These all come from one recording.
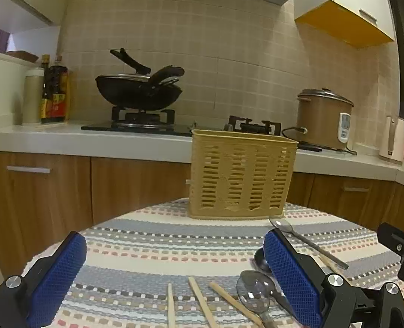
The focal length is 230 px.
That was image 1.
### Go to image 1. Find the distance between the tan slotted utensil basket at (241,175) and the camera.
Approx. 14.9 in.

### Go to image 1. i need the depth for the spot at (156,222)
Approx. 14.1 in.

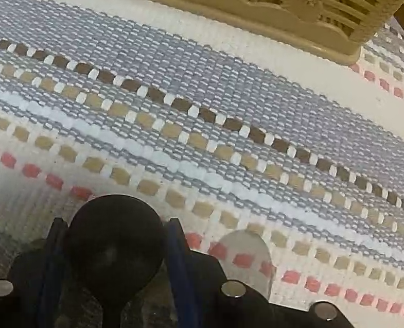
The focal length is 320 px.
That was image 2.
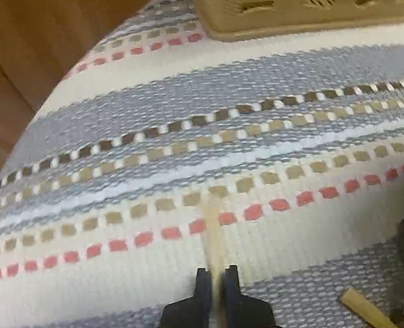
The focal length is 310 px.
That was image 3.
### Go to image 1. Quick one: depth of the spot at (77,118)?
Approx. 39.0 in.

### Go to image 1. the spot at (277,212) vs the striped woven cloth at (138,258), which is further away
The spot at (277,212).

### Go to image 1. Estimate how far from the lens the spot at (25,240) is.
Approx. 19.8 in.

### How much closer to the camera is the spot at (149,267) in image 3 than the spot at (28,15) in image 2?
0.8 in.

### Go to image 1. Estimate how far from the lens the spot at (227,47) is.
Approx. 41.1 in.

